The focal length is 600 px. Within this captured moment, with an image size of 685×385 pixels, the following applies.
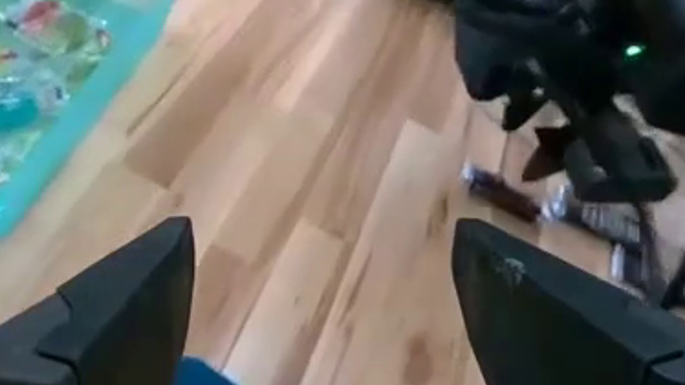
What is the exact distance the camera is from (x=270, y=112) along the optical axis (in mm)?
464

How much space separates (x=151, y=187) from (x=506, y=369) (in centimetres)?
33.7

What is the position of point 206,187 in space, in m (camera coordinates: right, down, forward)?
(-0.096, -0.003, 0.406)

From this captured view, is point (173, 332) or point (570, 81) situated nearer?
point (173, 332)

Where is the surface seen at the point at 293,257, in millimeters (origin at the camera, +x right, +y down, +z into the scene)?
(-34, 43, 402)

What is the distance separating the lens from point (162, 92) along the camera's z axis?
17.25 inches

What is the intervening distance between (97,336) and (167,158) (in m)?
0.362

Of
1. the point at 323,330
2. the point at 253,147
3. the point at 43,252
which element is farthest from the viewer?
the point at 253,147

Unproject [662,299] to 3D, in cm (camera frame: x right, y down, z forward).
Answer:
(24.5, 8.2, 49.4)

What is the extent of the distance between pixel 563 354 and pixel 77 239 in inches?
13.20

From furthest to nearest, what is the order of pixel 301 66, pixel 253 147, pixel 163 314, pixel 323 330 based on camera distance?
1. pixel 301 66
2. pixel 253 147
3. pixel 323 330
4. pixel 163 314

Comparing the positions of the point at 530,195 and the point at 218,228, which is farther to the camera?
the point at 530,195

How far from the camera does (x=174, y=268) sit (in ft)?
0.288

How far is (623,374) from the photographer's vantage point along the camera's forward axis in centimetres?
6.8

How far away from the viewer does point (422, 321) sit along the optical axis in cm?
41.1

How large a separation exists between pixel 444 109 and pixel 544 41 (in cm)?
19.9

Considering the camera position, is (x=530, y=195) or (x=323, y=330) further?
(x=530, y=195)

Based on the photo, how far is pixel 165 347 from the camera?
8.6cm

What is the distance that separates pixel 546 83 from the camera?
35.7 cm

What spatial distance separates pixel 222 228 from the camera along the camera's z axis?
0.394 m

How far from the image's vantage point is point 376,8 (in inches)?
23.05

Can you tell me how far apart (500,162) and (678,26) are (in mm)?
269

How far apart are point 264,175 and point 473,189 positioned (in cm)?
17.3
